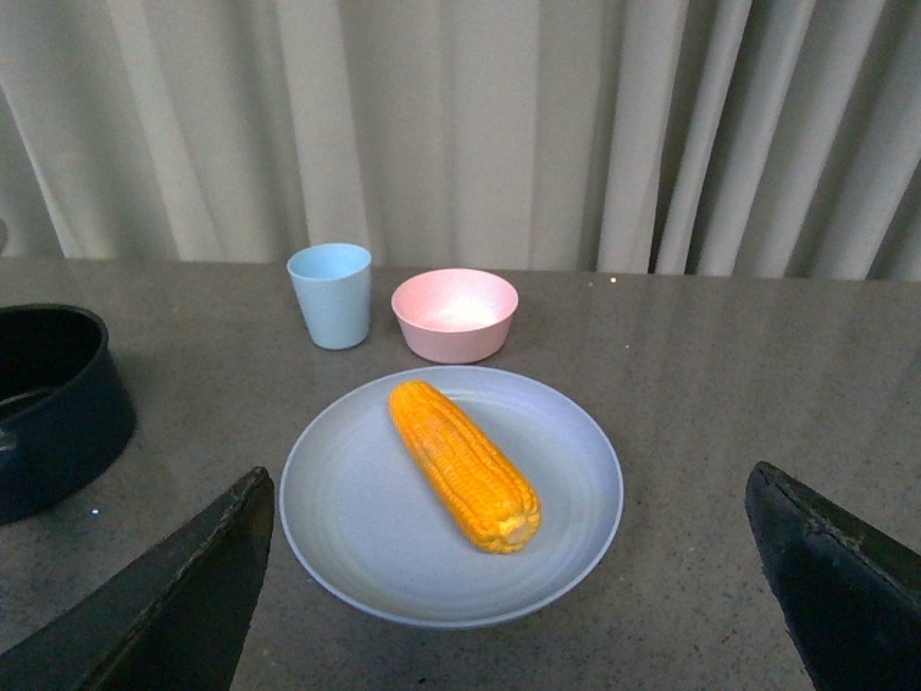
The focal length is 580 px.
Q: Estimate the distance between the camera and the corn.
A: 13 inches
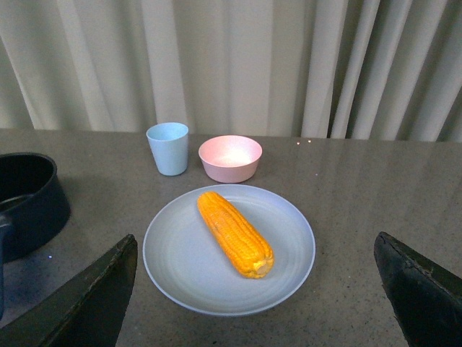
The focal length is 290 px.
Q: Estimate the distance between the camera and the pot.
A: 15 inches
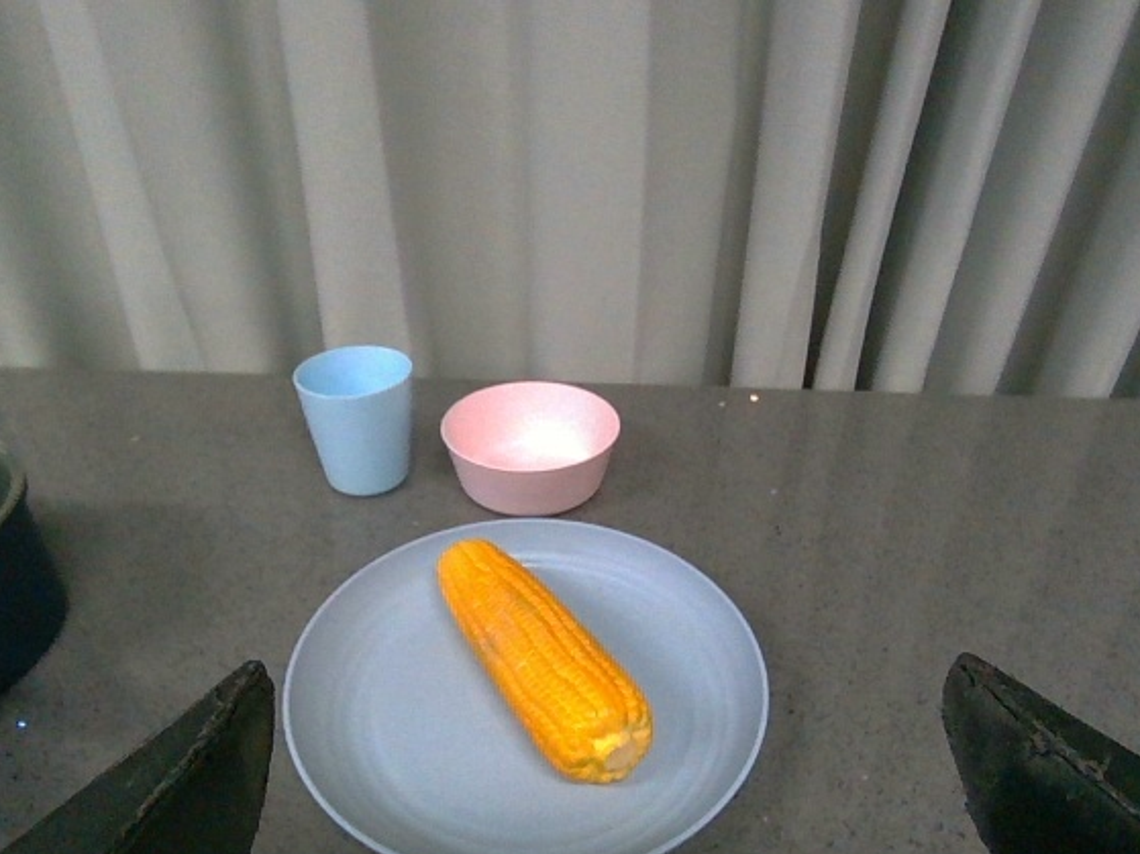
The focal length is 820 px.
Q: Estimate the distance between the camera and the plate.
A: 15 inches
